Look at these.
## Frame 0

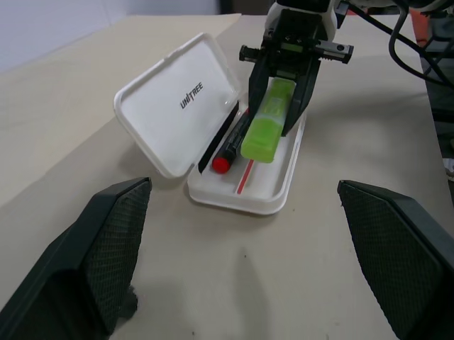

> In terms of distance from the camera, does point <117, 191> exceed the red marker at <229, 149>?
no
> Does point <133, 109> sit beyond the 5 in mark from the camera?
yes
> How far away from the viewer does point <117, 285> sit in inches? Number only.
2.8
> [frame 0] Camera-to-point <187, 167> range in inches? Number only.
10.7
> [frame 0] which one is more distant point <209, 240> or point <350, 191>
point <209, 240>
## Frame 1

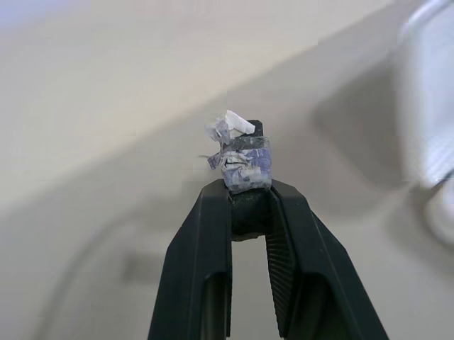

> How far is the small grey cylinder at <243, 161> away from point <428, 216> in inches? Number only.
5.0
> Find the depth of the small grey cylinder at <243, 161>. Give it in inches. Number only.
3.4
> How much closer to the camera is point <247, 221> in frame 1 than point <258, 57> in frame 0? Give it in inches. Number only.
6.7
